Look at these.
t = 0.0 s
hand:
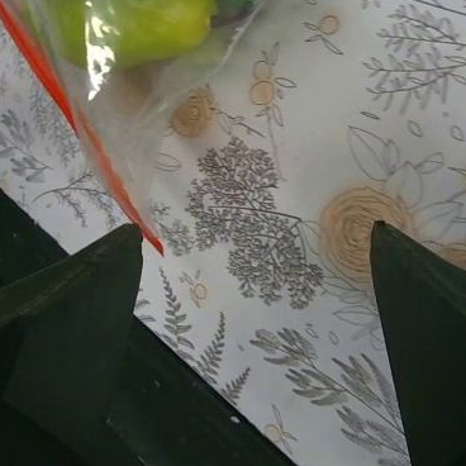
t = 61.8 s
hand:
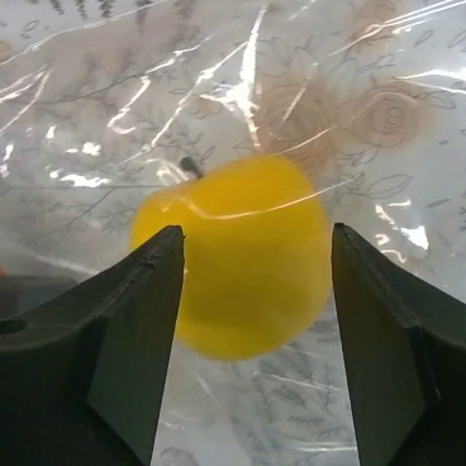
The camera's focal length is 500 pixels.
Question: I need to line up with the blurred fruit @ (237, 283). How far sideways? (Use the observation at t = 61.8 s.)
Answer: 0.7 cm to the left

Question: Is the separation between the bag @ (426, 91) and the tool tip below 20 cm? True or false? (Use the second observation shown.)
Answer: True

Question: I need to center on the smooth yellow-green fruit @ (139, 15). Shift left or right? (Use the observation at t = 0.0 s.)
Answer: Left

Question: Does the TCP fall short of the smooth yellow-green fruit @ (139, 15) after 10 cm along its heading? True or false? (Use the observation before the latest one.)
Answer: False

